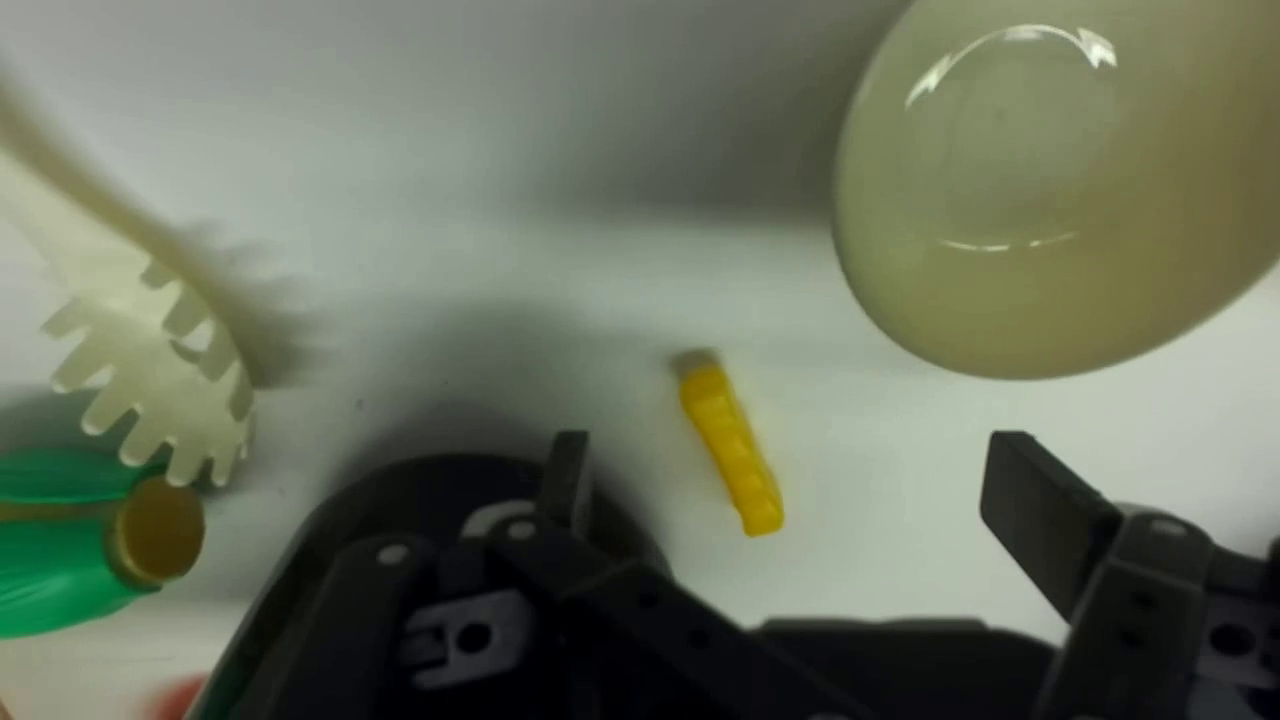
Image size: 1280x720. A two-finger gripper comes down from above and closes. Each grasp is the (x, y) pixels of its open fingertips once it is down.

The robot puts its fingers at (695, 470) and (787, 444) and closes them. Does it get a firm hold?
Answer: Yes

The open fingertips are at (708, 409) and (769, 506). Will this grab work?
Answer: No

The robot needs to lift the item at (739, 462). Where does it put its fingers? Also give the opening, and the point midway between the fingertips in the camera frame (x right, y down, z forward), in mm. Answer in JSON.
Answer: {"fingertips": [[676, 474], [801, 433]], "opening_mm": 36, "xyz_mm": [26, 25, 197]}

